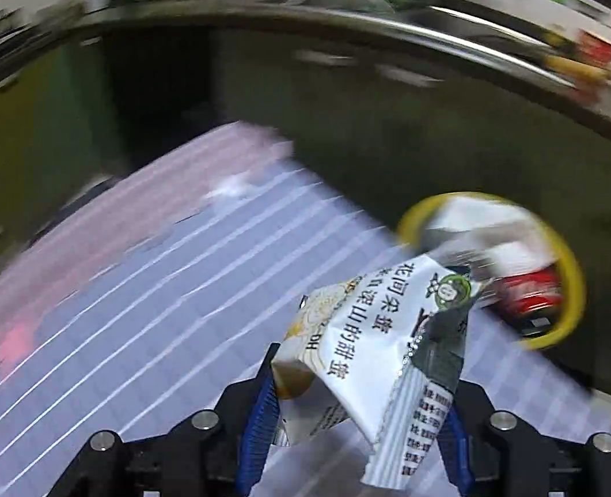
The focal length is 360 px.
Question: The tabletop located at <125, 292> closer than 100 millimeters to the lens? Reply YES or NO.
Answer: NO

Question: Please tell me the depth of the surface at <273, 262> as seen from the camera. Tell me briefly.
Answer: 299 millimeters, roughly.

Question: What distance is the crumpled snack wrapper located at <383, 350> from the camera at? Tell me briefly.
Answer: I'd estimate 87 millimeters.

Question: what depth is the surface at <521, 328> at
Tell me briefly.
Answer: It's 325 millimeters away.

Question: Figure out whether the surface at <270, 490> or the surface at <241, 492> is nearer the camera. Tell me briefly.
Answer: It's the surface at <241, 492>.

Question: For this image, determine the depth of the surface at <530, 86>. Tell me briefly.
Answer: Close to 472 millimeters.

Question: Estimate depth: the surface at <342, 194>. Tell me briefly.
Answer: The surface at <342, 194> sits about 892 millimeters away.

Question: Camera distance of the surface at <550, 82>? Tell me briefly.
Answer: Around 478 millimeters.

